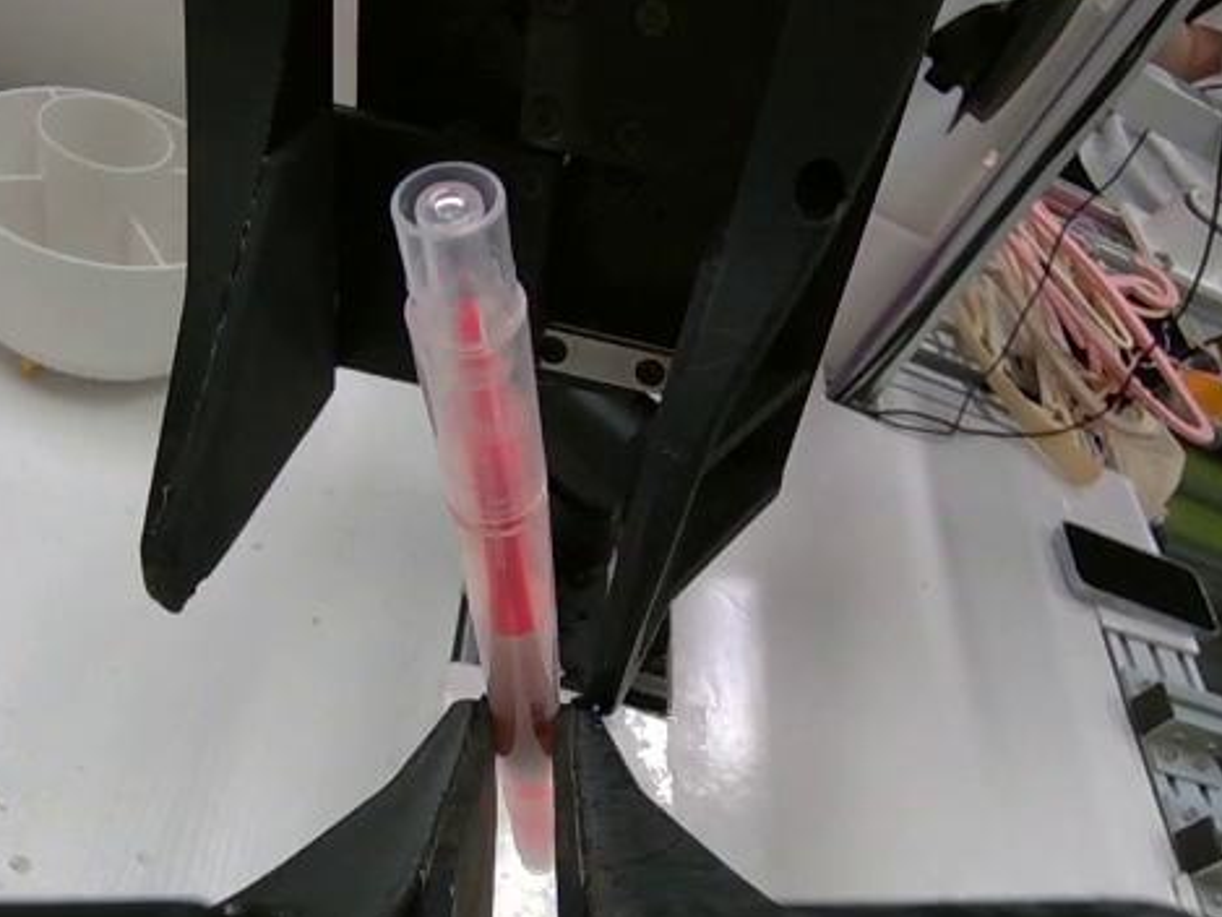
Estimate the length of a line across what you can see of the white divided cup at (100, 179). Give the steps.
Real span ≈ 5.6 cm
Edge pixels: (42, 179), (162, 179)
Span in pixels = 162 - 42 = 120 px
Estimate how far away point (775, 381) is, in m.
0.176
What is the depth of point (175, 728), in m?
0.465
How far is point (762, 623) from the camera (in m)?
0.647
